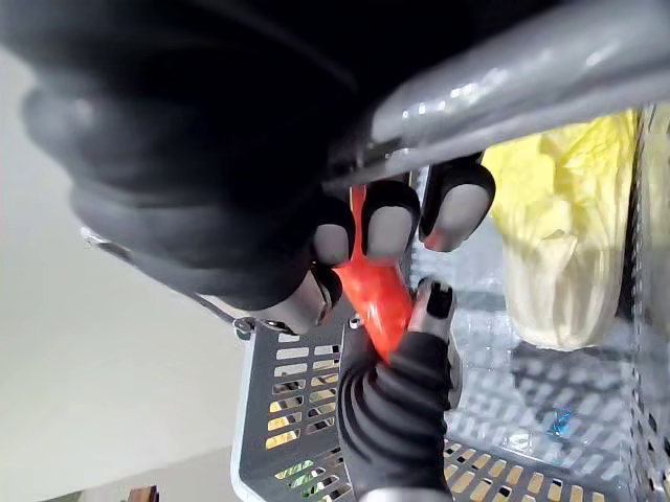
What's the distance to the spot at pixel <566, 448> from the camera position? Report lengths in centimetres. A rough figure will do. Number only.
28
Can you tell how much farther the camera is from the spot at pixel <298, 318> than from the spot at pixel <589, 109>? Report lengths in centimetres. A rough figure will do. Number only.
6
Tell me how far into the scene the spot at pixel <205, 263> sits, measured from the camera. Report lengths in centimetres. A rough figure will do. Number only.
7
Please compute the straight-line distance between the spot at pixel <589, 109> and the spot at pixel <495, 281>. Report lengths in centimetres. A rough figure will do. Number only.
31
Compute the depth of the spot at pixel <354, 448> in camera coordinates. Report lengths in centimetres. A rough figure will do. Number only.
18
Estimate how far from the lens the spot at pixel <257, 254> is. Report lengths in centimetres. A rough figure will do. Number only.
7
